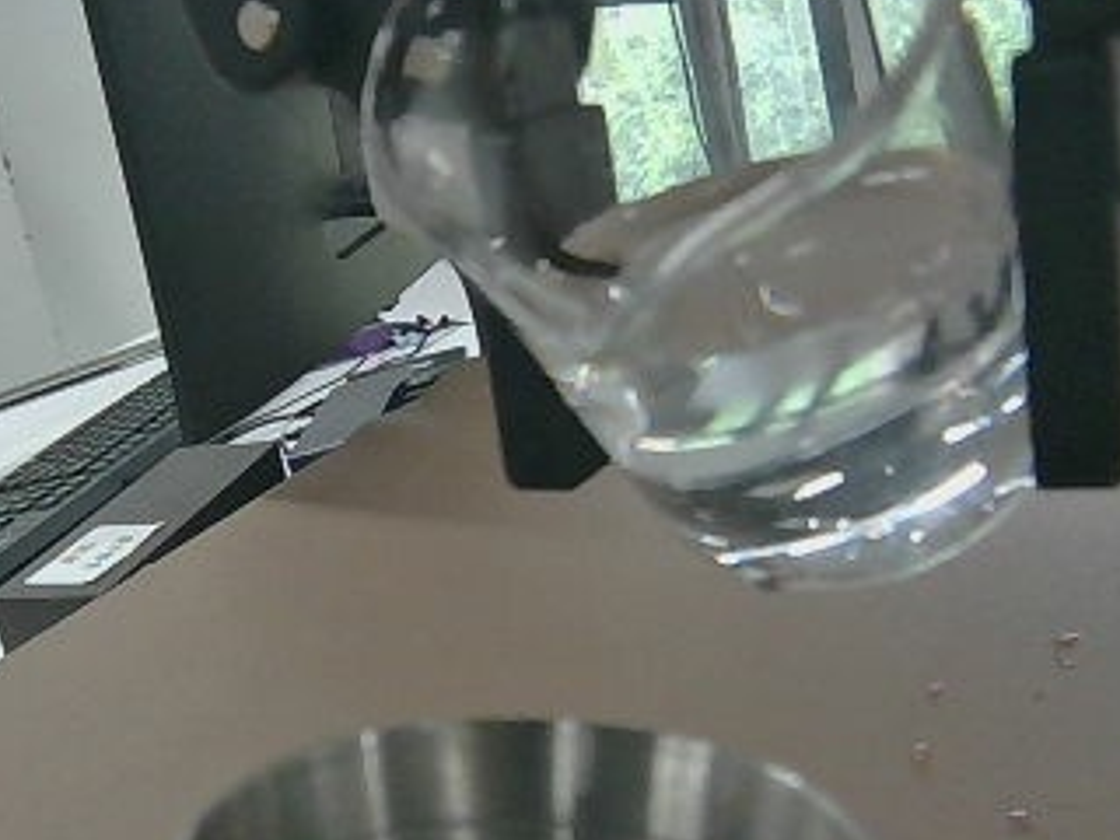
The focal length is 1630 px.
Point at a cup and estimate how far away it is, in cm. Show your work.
Pixel: (684, 110)
Endpoints: (436, 238), (1006, 148)
Size in the image = √((1006 − 436)² + (238 − 148)²) = 577 px
Real size ≈ 4.6 cm
Distance from the camera = focal length × real size / size in the image = 1630 × 4.6 / 577 = 13.0 cm
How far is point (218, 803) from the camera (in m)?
0.134
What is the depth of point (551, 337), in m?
0.135
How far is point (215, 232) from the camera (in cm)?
90.0
